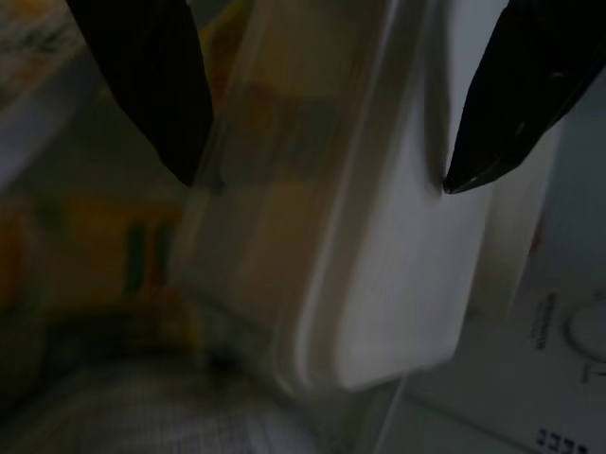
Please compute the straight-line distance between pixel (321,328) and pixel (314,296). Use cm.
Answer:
0.7
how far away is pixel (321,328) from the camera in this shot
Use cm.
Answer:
7.1
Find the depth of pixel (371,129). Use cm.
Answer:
7.9
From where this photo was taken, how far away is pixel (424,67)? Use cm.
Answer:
8.5
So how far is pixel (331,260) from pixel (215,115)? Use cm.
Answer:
4.8
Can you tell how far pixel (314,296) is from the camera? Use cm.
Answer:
6.9
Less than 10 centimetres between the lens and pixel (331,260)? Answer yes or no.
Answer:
Yes
